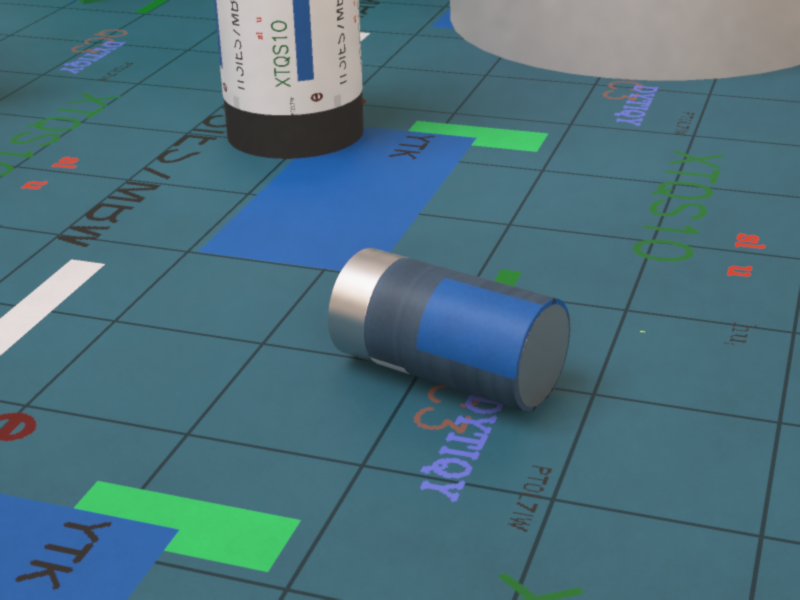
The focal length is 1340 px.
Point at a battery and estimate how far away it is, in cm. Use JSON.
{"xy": [450, 327], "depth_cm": 29.3}
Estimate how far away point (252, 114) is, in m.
0.43
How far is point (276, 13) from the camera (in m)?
0.41
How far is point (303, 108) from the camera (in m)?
0.43
